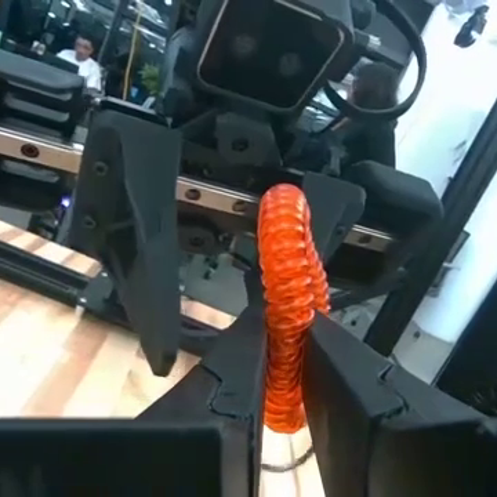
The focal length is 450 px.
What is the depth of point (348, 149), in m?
0.199
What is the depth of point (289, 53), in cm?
16.1
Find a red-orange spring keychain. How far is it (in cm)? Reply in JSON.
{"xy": [293, 275], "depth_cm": 9.6}
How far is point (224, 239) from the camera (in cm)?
20.4
